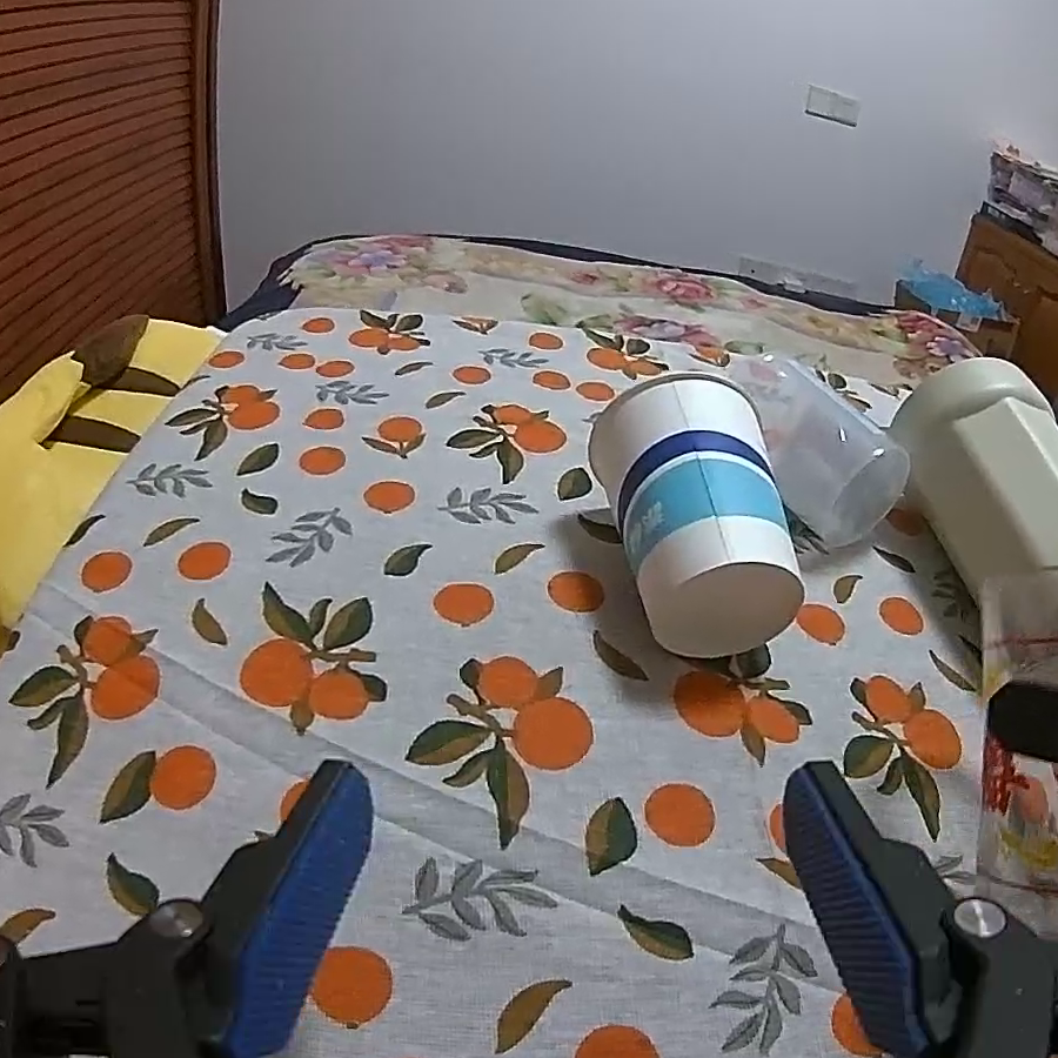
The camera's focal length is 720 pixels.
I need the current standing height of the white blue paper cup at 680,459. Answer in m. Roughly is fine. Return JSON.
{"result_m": 0.06}
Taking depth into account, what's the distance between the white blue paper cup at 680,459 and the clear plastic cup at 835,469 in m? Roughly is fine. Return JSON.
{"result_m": 0.09}
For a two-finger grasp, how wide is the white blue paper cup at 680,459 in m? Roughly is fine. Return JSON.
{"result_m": 0.05}
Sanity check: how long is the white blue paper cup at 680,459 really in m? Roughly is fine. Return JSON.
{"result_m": 0.10}
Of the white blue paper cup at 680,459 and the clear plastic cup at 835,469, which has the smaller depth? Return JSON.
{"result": "white blue paper cup"}
